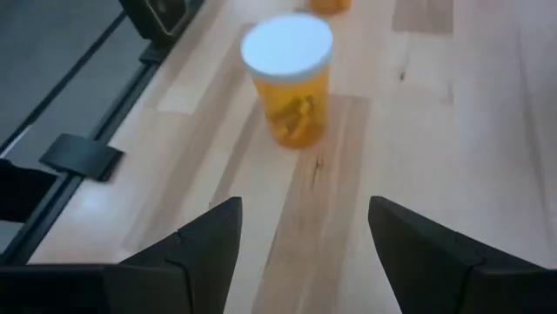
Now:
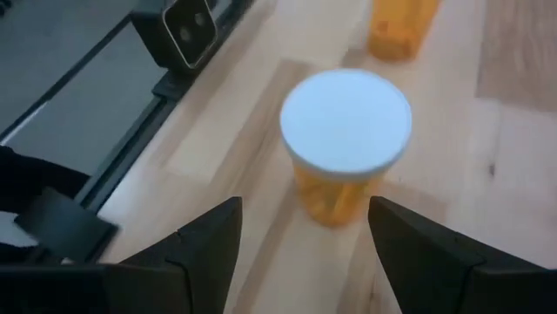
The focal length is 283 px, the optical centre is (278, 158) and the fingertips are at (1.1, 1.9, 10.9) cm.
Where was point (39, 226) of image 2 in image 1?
[60, 159]
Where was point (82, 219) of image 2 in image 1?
[94, 150]
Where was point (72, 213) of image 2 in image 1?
[86, 146]
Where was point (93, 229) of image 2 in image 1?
[103, 156]
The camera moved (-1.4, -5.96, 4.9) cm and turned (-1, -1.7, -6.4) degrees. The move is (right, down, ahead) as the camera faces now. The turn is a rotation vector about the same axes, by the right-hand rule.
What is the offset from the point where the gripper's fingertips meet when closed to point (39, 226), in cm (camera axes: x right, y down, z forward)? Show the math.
Same point in image 1: (60, 159)
Lens distortion: small
Without the rotation = (60, 159) rotated by (1, 1.7, 6.4) degrees = (74, 131)
Parallax in y = 131 - 226 = -95 px
Pixels from centre = 131 - 158 = -27 px
Depth = (focal length * move down - pixels from centre * move ahead) / parallax = (283 * (-5.96) - (-27) * 4.9) / (-95) = (-1686.68 - (-132.3)) / (-95) = -1554.38 / (-95) = 16.4 cm
Right of the camera: about -14.1 cm
Down from the camera: about 4.0 cm
Offset = (right, down, depth) - fingertips = (-14.1, 4.0, 16.4) - (1.1, 1.9, 10.9) = (-15.2, 2.1, 5.5) cm
Would closing now pinch that exact spot? no
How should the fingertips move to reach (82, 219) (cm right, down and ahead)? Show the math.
Same point in image 1: (94, 150)
Lens distortion: small
Without the rotation = (94, 150) rotated by (1, 1.7, 6.4) degrees = (108, 126)
Parallax in y = 126 - 219 = -93 px
Pixels from centre = 126 - 158 = -32 px
Depth = (focal length * move down - pixels from centre * move ahead) / parallax = (283 * (-5.96) - (-32) * 4.9) / (-93) = (-1686.68 - (-156.8)) / (-93) = -1529.88 / (-93) = 16.5 cm
Right of the camera: about -11.6 cm
Down from the camera: about 3.6 cm
Offset = (right, down, depth) - fingertips = (-11.6, 3.6, 16.5) - (1.1, 1.9, 10.9) = (-12.7, 1.7, 5.6) cm
Would closing now pinch that exact spot? no
